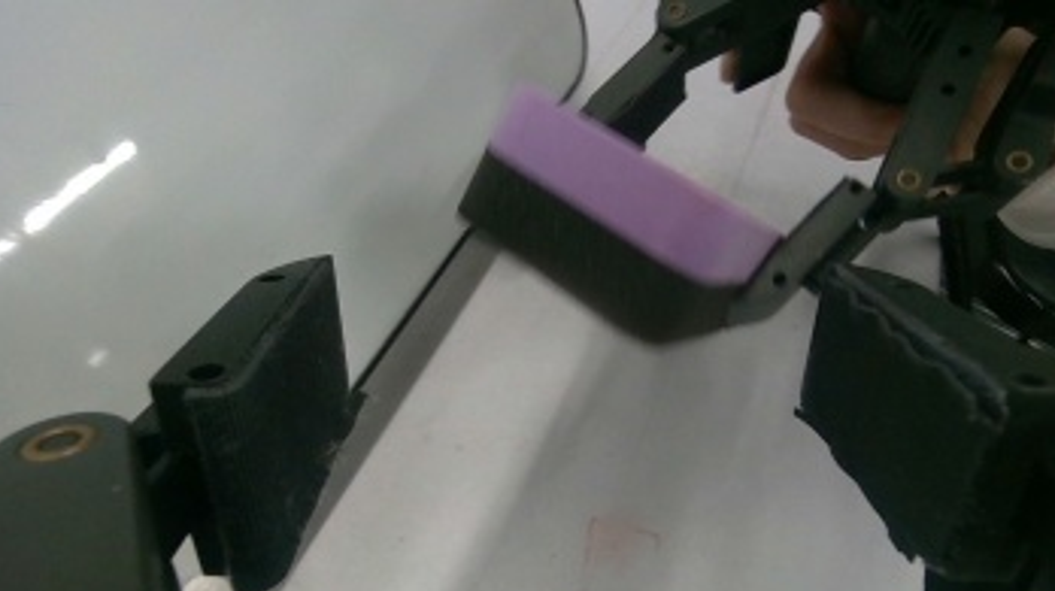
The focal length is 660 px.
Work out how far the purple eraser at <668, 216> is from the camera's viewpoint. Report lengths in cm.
approx. 12.8 centimetres

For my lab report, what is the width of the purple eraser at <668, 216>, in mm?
approx. 15 millimetres

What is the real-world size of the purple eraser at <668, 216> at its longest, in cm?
approx. 6.3 centimetres

